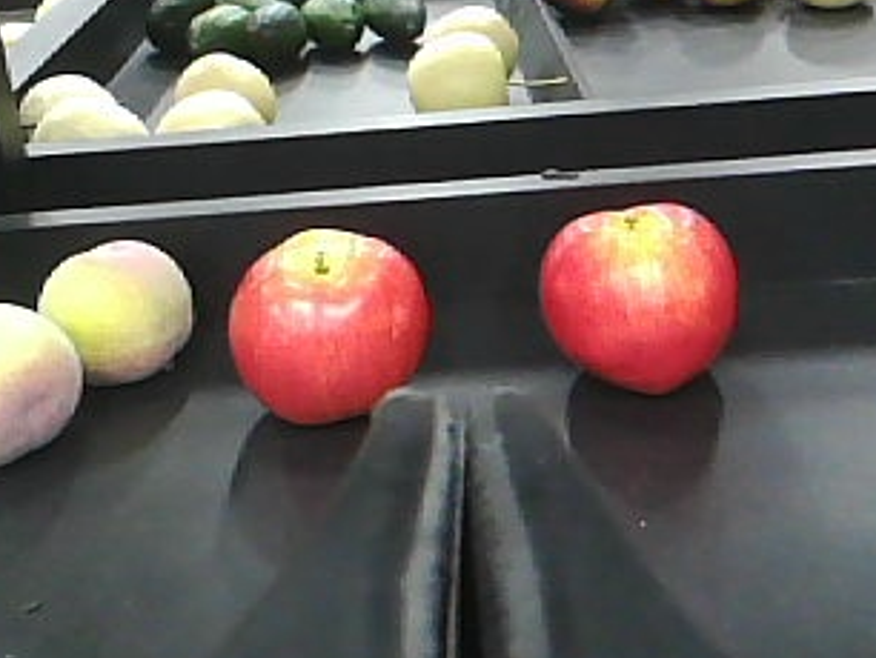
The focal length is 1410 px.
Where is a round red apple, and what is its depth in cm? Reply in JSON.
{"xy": [333, 310], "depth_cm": 67.1}
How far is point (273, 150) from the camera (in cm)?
90.4
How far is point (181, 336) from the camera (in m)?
0.775
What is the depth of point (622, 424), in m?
0.683
